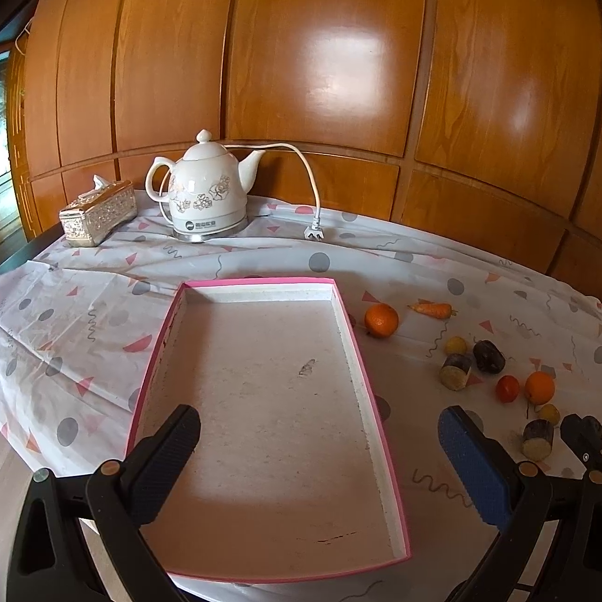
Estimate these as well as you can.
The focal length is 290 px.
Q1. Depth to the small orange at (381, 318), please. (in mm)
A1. 301 millimetres

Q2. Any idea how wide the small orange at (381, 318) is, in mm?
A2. 37 millimetres

